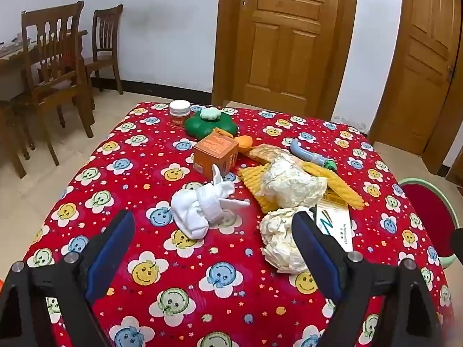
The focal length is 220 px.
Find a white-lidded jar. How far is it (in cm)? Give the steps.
Location: (180, 111)
Opposite edges: (180, 99), (180, 127)
Apparent span = 127 − 99 = 28 px
Actual span ≈ 5.3 cm
Distance from the camera = focal length × actual span / apparent span = 220 × 5.3 / 28 = 41.6 cm
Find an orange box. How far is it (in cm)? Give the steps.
Location: (219, 150)
Opposite edges: (202, 174), (225, 136)
Apparent span = √((225 − 202)² + (174 − 136)²) = 44 px
Actual span ≈ 6.2 cm
Distance from the camera = focal length × actual span / apparent span = 220 × 6.2 / 44 = 31.0 cm
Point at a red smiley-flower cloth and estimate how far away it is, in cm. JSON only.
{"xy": [184, 305], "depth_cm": 15.7}
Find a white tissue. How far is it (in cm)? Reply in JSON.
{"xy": [280, 251], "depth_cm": 17.6}
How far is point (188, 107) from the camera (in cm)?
39.9
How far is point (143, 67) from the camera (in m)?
1.835
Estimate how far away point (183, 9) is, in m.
1.421
